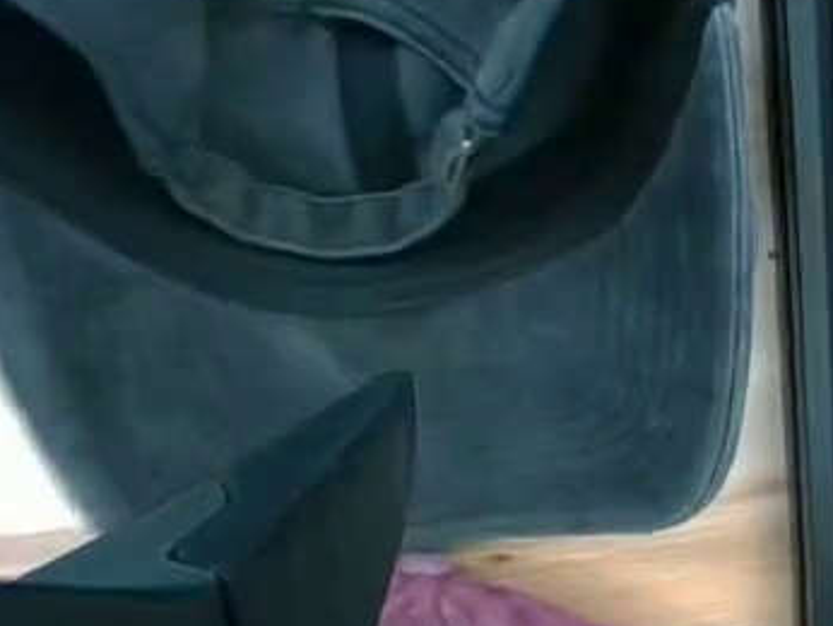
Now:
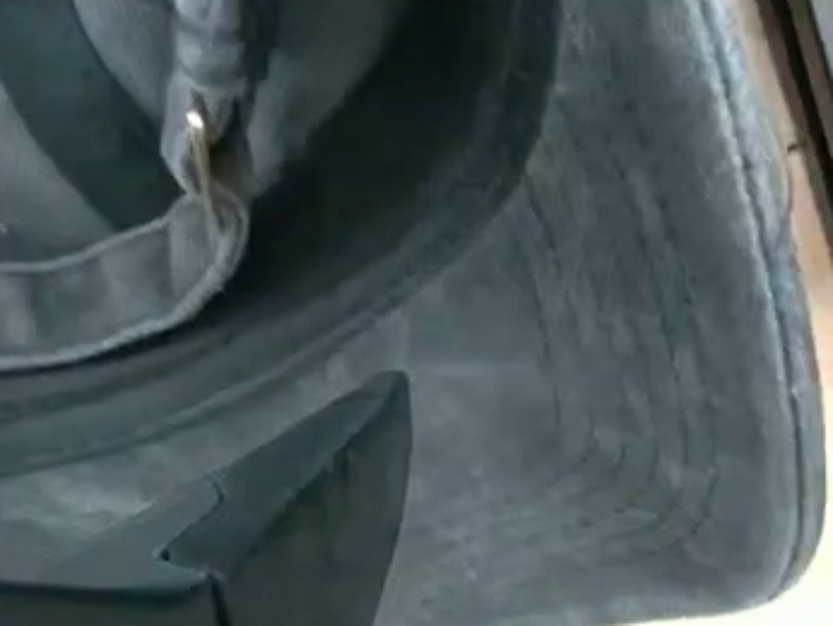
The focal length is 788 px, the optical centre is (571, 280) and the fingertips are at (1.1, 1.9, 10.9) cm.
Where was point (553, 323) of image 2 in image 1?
[610, 309]
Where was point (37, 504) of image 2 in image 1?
[275, 333]
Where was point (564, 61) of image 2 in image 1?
[664, 161]
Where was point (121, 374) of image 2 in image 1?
[351, 271]
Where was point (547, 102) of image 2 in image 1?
[645, 184]
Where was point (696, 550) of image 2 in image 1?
[653, 474]
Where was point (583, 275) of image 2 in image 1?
[636, 283]
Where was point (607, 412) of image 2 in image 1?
[624, 374]
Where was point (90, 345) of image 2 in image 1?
[334, 251]
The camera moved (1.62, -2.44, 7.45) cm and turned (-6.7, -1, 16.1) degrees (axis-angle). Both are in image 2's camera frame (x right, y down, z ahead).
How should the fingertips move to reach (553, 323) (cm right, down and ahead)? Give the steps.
Same point in image 1: (610, 309)
Lens distortion: small
With the camera's turn undone = (610, 309) rotated by (6.7, 1, -16.1) degrees = (617, 204)
Parallax in y = 204 - 323 = -119 px
Pixels from centre = 204 - 280 = -76 px
Depth = (focal length * move down - pixels from centre * move ahead) / parallax = (788 * (-2.44) - (-76) * 7.45) / (-119) = (-1922.72 - (-566.2)) / (-119) = -1356.52 / (-119) = 11.4 cm
Right of the camera = (x - centre x) * depth / focal length = (553 - 571) * 11.4 / 788 = -0.3 cm
Down from the camera = (y - centre y) * depth / focal length = (323 - 280) * 11.4 / 788 = 0.6 cm
From the fingertips = (right, down, depth) - fingertips = (-0.3, 0.6, 11.4) - (1.1, 1.9, 10.9) = (-1.4, -1.3, 0.5) cm
Is that point where the fingertips would close? maybe
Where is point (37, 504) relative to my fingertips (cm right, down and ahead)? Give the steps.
Same point in image 1: (275, 333)
Lens distortion: small
With the camera's turn undone = (275, 333) rotated by (6.7, 1, -16.1) degrees = (306, 319)
Parallax in x = 306 - 37 = 269 px
Pixels from centre = 306 - 571 = -265 px
Depth = (focal length * move right - pixels from centre * move ahead) / parallax = (788 * 1.62 - (-265) * 7.45) / 269 = (1276.56 - (-1974.25)) / 269 = 3250.81 / 269 = 12.1 cm
Right of the camera = (x - centre x) * depth / focal length = (37 - 571) * 12.1 / 788 = -8.2 cm
Down from the camera = (y - centre y) * depth / focal length = (504 - 280) * 12.1 / 788 = 3.4 cm
From the fingertips = (right, down, depth) - fingertips = (-8.2, 3.4, 12.1) - (1.1, 1.9, 10.9) = (-9.3, 1.5, 1.2) cm
Is that point where the fingertips would close? no
